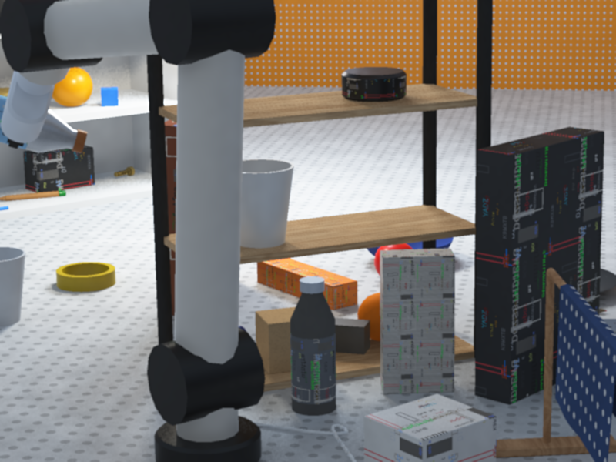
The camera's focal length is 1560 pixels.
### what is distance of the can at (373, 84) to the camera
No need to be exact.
Approx. 200 cm.

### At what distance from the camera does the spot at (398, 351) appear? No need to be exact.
Approx. 196 cm.

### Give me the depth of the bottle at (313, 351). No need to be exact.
Approx. 189 cm.

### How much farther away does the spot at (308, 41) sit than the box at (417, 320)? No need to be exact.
Approx. 248 cm.

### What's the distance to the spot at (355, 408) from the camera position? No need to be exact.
Approx. 193 cm.

